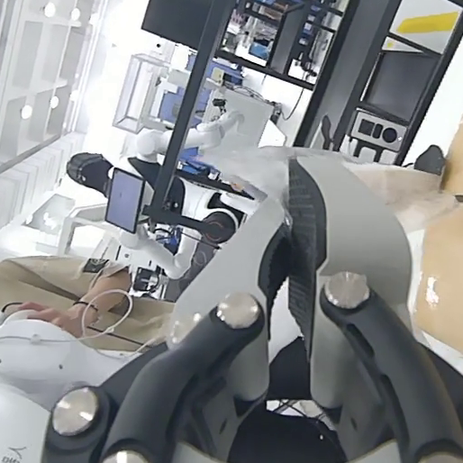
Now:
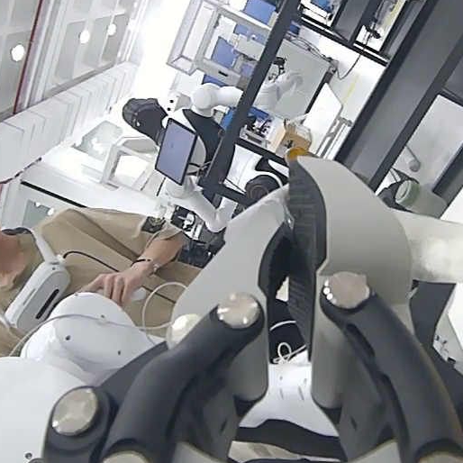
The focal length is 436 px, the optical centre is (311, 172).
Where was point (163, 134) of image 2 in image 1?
[110, 185]
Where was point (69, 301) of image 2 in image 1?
out of view
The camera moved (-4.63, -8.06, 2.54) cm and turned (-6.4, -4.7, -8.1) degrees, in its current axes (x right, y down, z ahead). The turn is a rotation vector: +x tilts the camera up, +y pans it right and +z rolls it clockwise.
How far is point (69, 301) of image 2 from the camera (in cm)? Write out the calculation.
Match in image 1: out of view, so can't triangulate
Depth by eye ≈ 56.4 cm
